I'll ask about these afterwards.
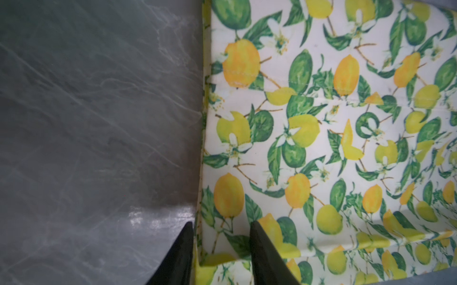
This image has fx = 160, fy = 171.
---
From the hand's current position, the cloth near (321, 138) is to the right.
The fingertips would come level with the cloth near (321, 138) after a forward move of 4.4 cm.
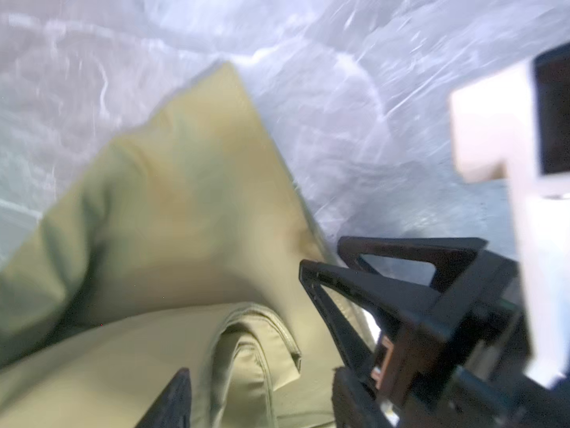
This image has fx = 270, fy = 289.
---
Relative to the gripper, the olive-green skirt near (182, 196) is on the left.
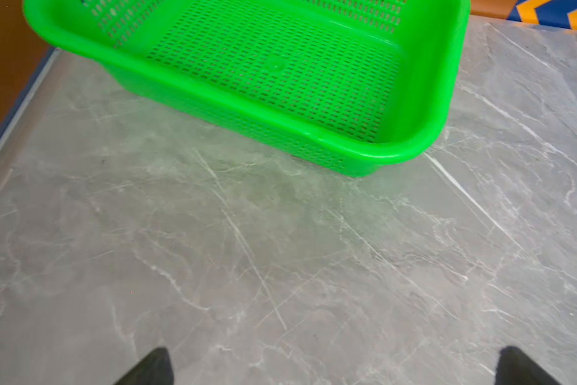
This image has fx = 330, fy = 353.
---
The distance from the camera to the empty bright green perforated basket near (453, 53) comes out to 30.3 cm.
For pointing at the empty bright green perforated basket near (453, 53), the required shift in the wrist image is up.
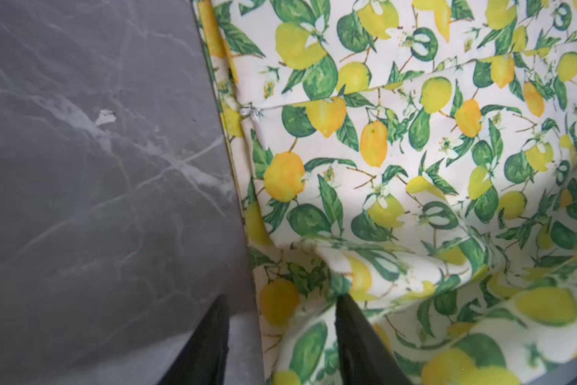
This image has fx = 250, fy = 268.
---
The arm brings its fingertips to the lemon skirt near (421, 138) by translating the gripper 8.1 cm right, 3.4 cm up and 7.5 cm forward.
